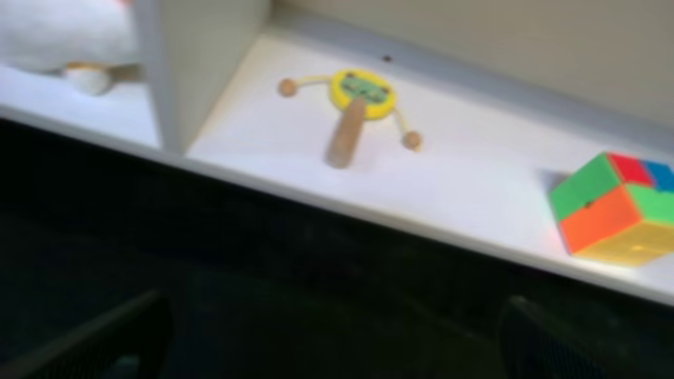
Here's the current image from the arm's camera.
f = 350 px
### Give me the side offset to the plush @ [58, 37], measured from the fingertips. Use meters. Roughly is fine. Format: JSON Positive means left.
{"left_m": 0.15}

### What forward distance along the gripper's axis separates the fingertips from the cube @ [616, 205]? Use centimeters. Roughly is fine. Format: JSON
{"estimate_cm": 10}

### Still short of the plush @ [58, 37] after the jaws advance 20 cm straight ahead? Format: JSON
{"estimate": false}

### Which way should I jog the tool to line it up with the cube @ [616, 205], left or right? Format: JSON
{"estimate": "right"}

